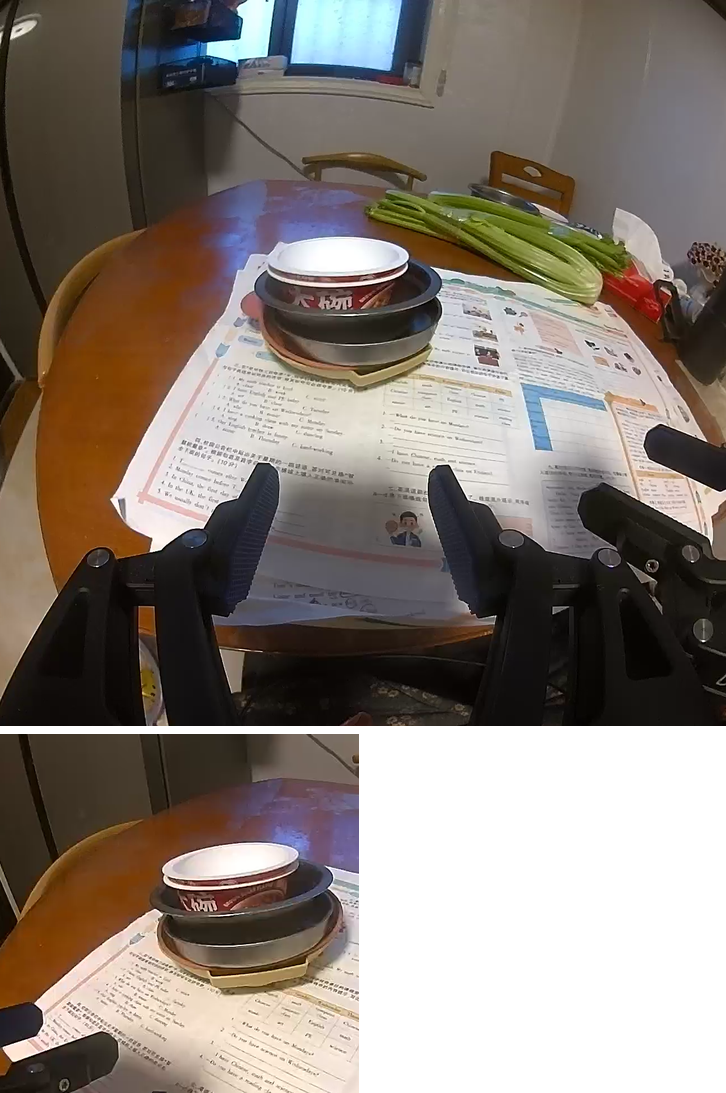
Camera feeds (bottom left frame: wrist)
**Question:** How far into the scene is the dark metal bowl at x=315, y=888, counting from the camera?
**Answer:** 10.8 inches

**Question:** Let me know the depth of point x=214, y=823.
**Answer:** 24.5 inches

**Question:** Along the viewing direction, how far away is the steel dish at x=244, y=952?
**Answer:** 10.3 inches

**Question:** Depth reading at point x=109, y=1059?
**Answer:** 6.3 inches

